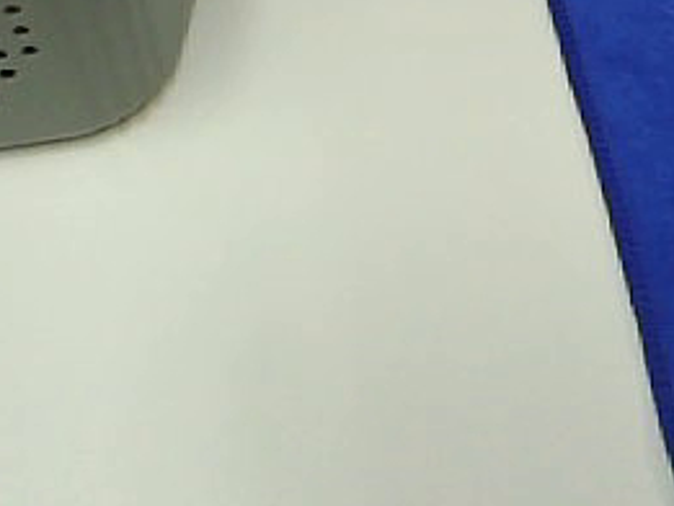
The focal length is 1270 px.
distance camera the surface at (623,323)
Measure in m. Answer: 0.405m from the camera.
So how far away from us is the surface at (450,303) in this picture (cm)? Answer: Somewhere near 41.3cm.
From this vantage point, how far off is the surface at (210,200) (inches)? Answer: Estimated at 17.3in.
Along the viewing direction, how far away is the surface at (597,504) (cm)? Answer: That's 37.6cm.
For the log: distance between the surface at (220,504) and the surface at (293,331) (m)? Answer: 0.059m
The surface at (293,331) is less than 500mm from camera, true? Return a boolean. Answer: true
